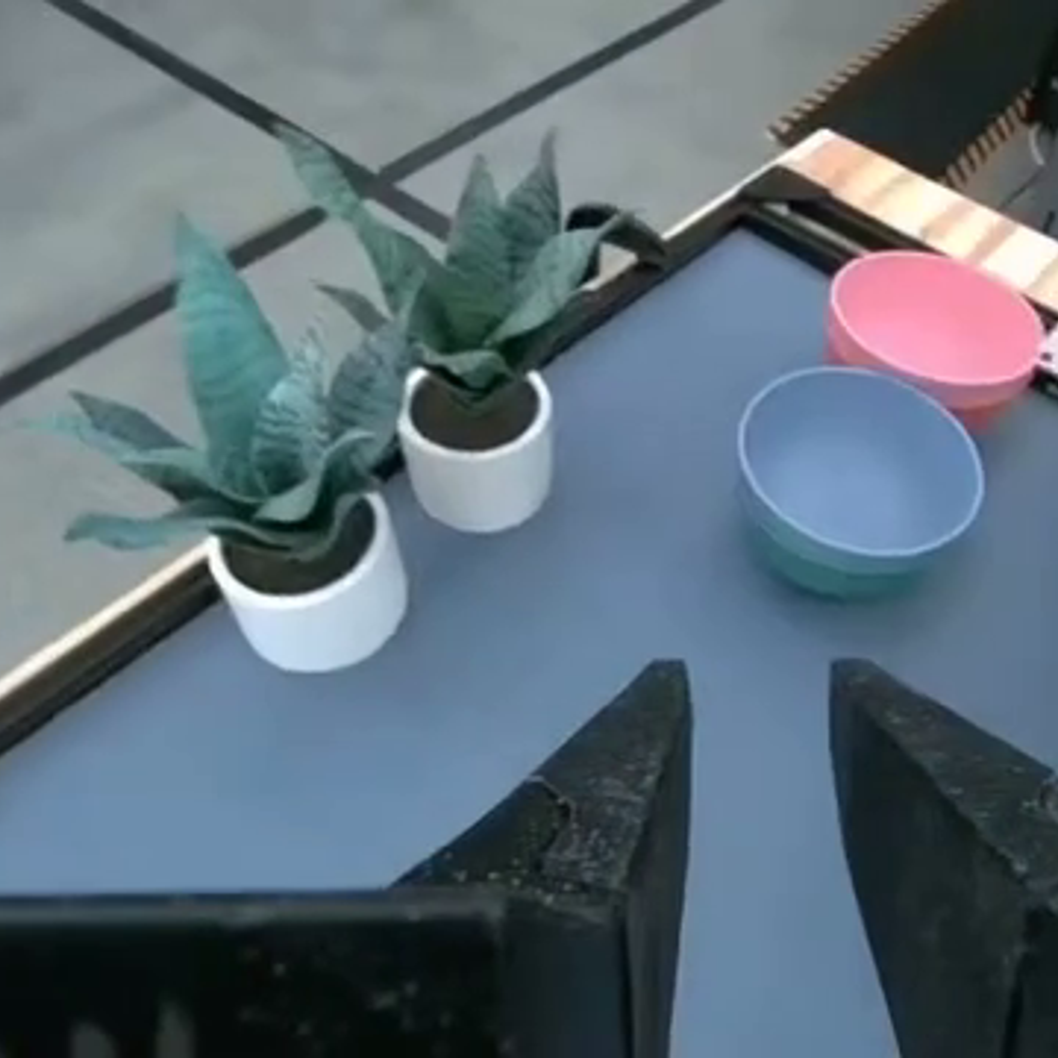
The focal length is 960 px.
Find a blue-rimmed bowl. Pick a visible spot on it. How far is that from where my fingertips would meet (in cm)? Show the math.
Where the fingertips would meet: pixel (761, 704), depth ≈ 11.0 cm
Blue-rimmed bowl: pixel (862, 468), depth ≈ 63.5 cm
Ahead = object depth - fingertip depth = 63.5 - 11.0 = 52.5 cm
Right of the fingertips ≈ 11.6 cm
Down from the fingertips ≈ -6.5 cm
Distance = sqrt(ahead^2 + right^2 + down^2) = sqrt(52.5^2 + 11.6^2 + (-6.5)^2) = 54.2 cm
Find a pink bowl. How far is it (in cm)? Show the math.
Location: (930, 321)
Edges: (831, 283), (1034, 370)
Apparent size = sqrt((1034 - 831)^2 + (370 - 283)^2) = 221 px
Real size ≈ 15.4 cm
Depth = focal length * real size / apparent size = 960 * 15.4 / 221 = 66.9 cm
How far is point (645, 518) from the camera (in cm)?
64.3
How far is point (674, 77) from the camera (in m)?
2.862
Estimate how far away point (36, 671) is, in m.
0.525
